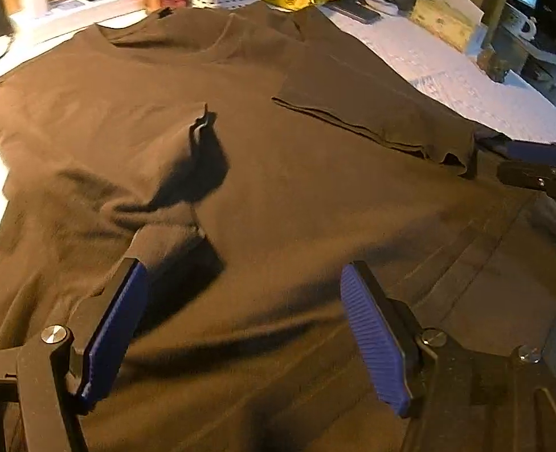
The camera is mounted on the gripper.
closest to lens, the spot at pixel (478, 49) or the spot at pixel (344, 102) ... the spot at pixel (344, 102)
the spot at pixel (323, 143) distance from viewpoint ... 27 centimeters
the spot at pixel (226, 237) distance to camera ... 21 centimeters
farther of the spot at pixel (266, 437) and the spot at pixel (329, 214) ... the spot at pixel (329, 214)
